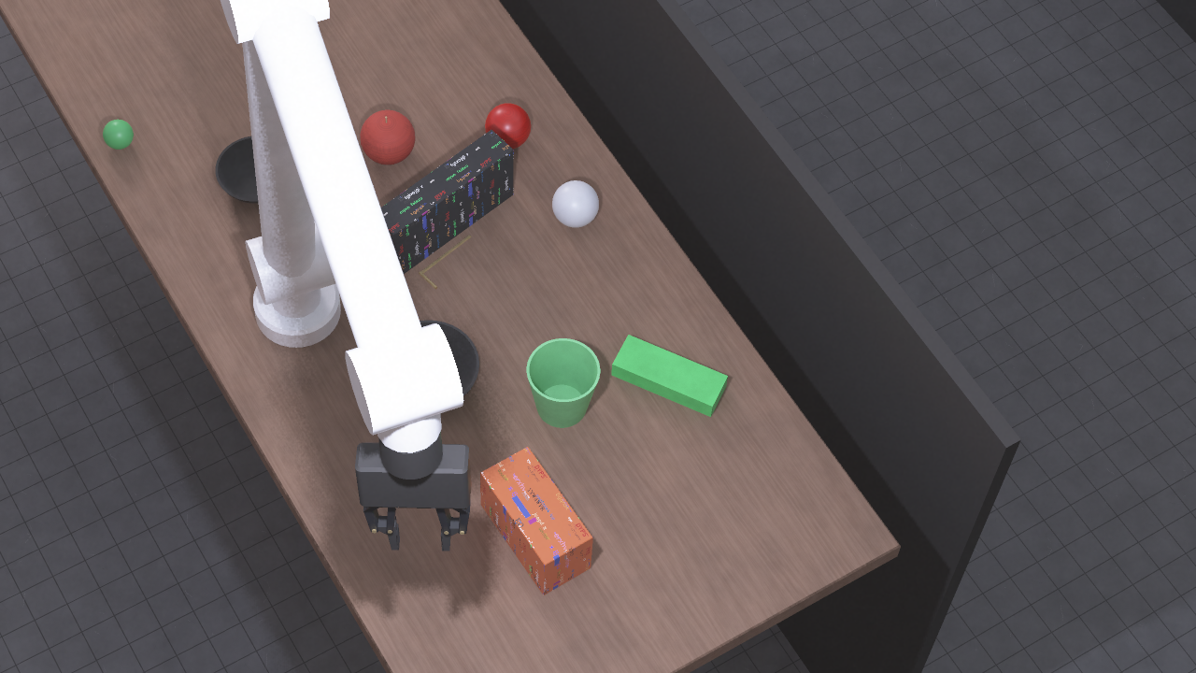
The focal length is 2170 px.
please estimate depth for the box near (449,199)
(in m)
2.55m or so.

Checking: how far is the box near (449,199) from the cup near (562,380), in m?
They're about 0.25m apart.

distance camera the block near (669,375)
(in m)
It's 2.50m away.

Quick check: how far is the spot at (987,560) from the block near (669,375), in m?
The distance is about 1.03m.

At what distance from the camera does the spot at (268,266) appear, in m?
It's roughly 2.42m from the lens.

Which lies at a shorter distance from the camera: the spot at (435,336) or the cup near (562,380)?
That's the spot at (435,336).

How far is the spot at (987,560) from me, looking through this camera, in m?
I'd say 3.34m.

